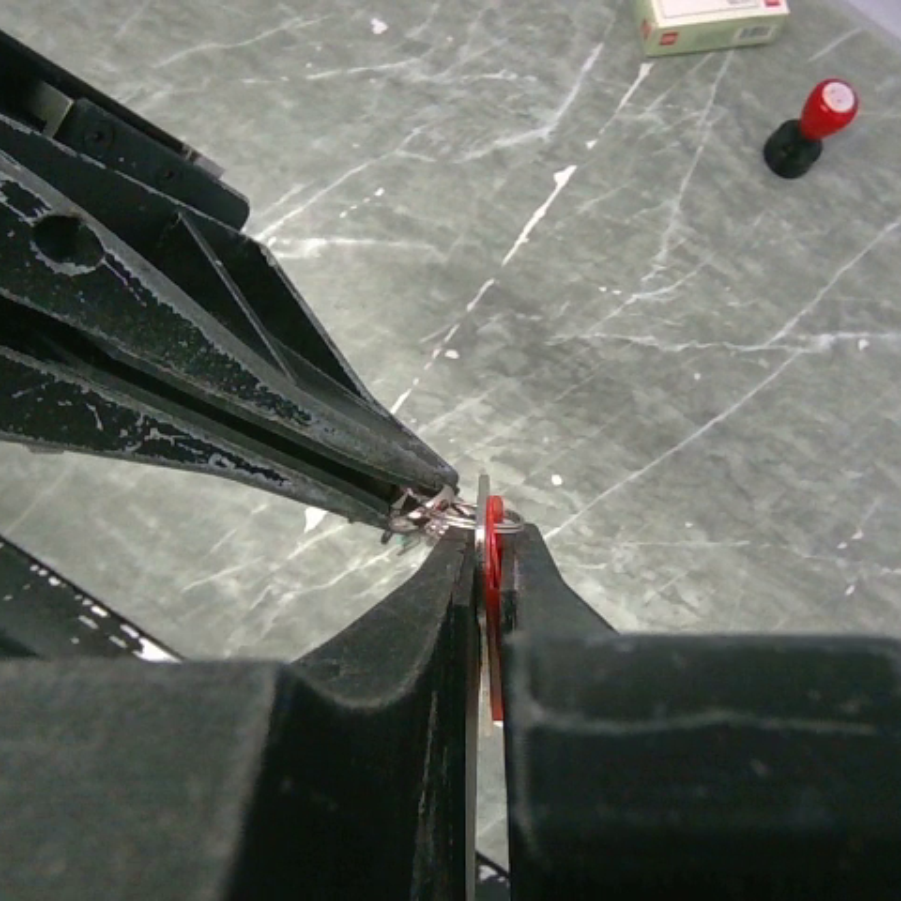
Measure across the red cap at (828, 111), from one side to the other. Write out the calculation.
Actual size ≈ 3.3 cm
Edge pixels: (811, 94), (844, 127)
Apparent size = √((844 - 811)² + (127 - 94)²) = 47 px
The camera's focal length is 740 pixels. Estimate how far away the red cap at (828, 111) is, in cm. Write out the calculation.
Distance from the camera = focal length × actual size / apparent size = 740 × 3.3 / 47 = 52.0 cm
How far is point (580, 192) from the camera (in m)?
0.548
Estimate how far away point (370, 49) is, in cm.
54.1
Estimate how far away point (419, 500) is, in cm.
15.4
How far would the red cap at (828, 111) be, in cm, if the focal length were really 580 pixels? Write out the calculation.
Distance from the camera = focal length × actual size / apparent size = 580 × 3.3 / 47 = 40.7 cm
